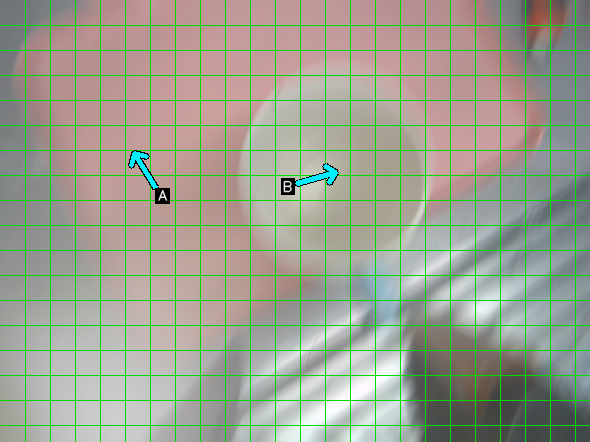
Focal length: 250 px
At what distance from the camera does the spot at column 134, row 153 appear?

21 cm

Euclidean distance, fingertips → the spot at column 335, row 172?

14 cm

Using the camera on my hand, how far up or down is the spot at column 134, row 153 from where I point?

Up 4 cm

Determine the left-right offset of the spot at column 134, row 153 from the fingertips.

Left 16 cm

